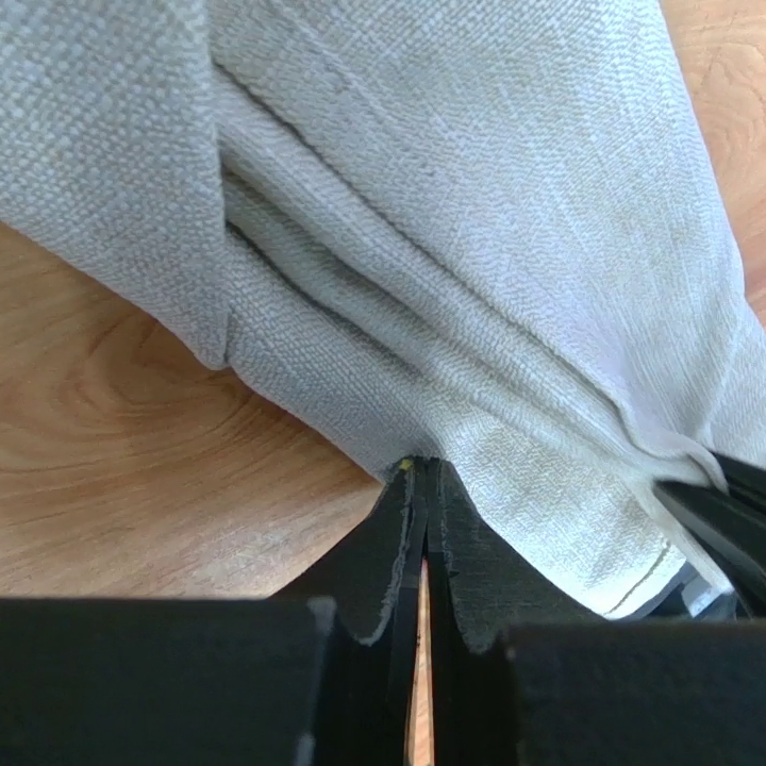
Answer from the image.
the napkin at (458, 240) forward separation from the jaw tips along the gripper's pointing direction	2 centimetres
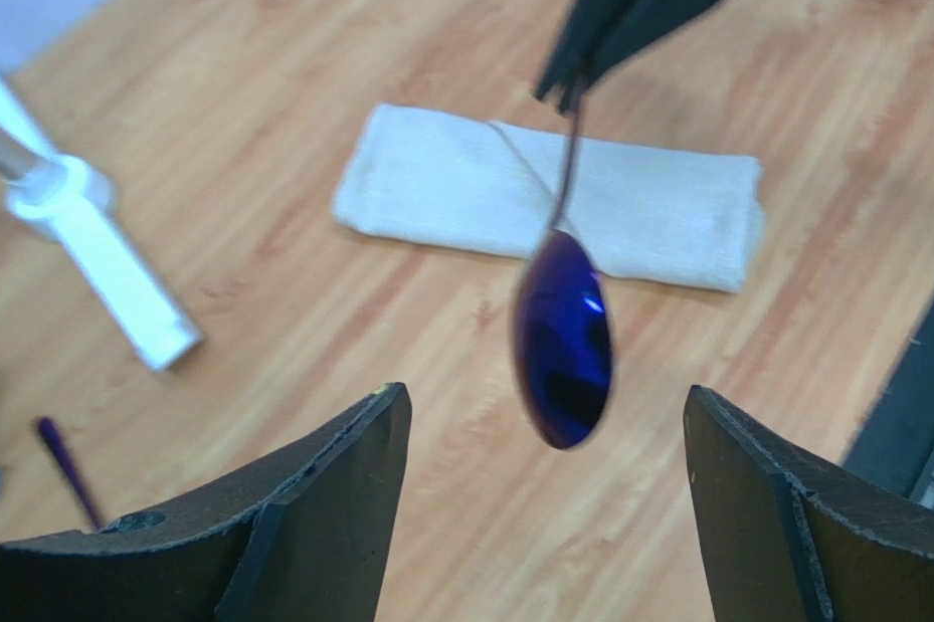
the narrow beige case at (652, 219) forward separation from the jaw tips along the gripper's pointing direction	20 centimetres
